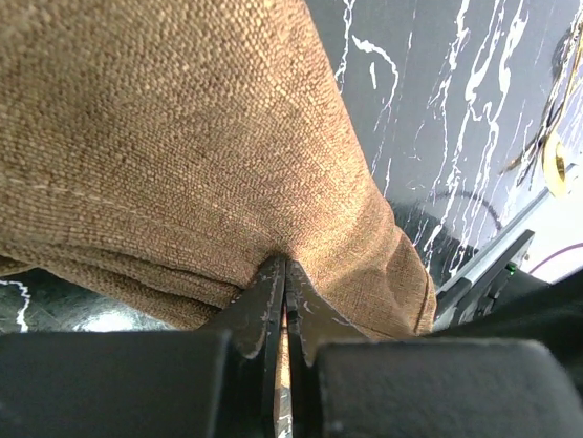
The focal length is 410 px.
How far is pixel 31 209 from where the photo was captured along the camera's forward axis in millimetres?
81

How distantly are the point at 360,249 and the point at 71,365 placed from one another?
0.498ft

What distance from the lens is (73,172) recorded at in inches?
3.37

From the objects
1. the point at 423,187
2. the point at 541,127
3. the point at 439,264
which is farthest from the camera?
the point at 541,127

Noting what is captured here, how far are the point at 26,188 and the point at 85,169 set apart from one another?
12 millimetres

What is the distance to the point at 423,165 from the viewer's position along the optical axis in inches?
8.67

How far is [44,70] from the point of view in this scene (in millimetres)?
73

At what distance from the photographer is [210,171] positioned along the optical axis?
10.8cm

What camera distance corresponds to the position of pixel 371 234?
177 millimetres

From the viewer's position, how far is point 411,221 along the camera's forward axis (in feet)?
0.79

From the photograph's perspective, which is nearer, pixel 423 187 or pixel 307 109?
pixel 307 109

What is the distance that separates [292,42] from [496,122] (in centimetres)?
22.3

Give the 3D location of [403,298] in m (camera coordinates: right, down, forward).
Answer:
(0.056, 0.040, 0.204)

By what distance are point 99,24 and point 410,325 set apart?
17.6 cm

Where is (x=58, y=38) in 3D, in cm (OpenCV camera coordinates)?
(-4.1, -3.2, 7.1)

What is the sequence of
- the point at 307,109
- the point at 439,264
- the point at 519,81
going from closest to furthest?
the point at 307,109 < the point at 519,81 < the point at 439,264

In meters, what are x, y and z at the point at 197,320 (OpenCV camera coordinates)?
(-0.030, 0.032, 0.129)

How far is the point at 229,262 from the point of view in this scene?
127 mm

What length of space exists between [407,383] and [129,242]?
83mm

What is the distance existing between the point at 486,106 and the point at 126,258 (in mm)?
232

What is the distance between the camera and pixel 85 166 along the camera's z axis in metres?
0.09

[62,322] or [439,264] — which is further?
[439,264]

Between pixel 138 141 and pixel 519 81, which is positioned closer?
pixel 138 141
